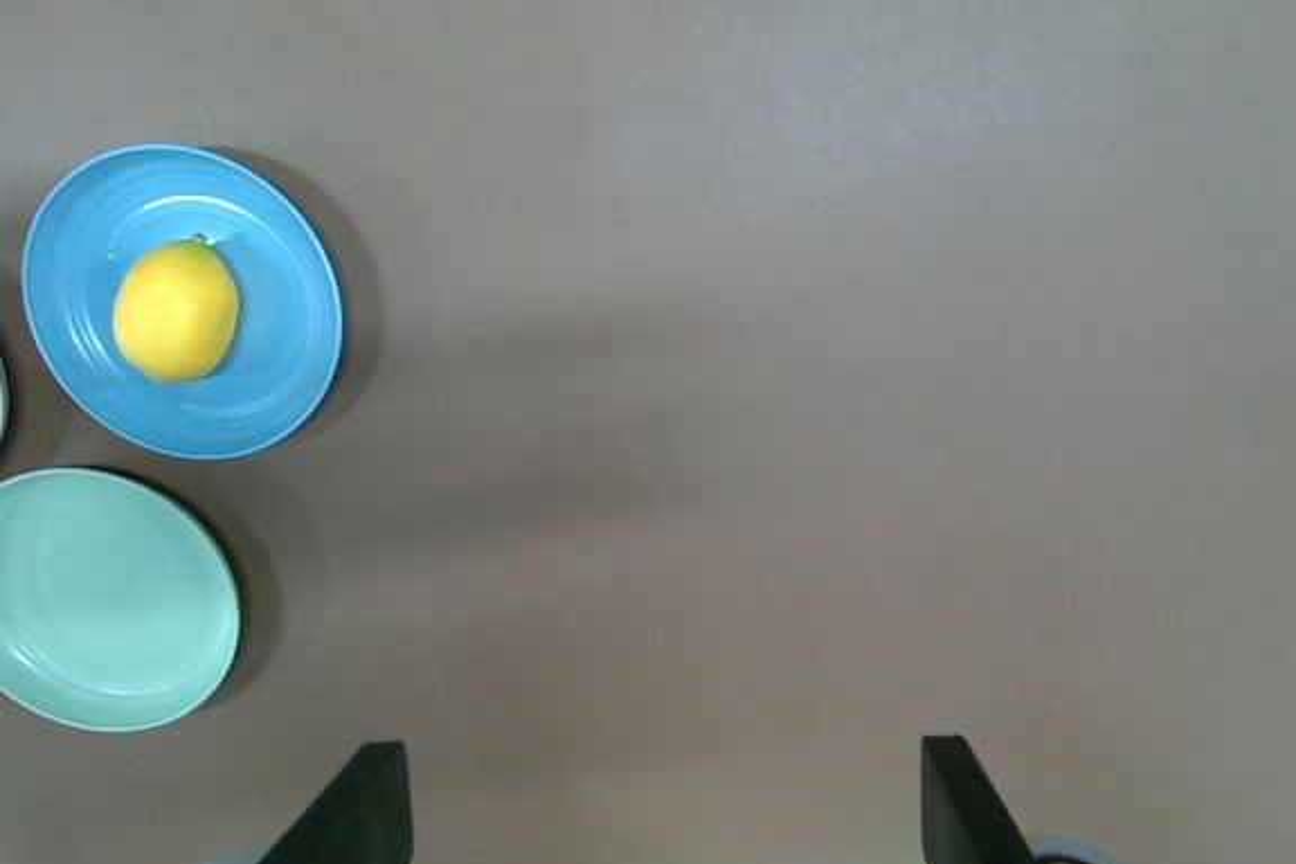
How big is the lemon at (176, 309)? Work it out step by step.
Real size ~ 8.3 cm
Edges: (176, 241), (176, 381)
Size in the image = 381 - 241 = 140 px
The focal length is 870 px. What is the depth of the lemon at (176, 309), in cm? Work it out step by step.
Distance = focal length * real size / size in the image = 870 * 8.3 / 140 = 51.6 cm
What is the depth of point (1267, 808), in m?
0.650
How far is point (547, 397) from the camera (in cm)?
58.3
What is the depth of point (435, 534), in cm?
60.6
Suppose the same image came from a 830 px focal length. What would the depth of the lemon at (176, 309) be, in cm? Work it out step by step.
Distance = focal length * real size / size in the image = 830 * 8.3 / 140 = 49.2 cm
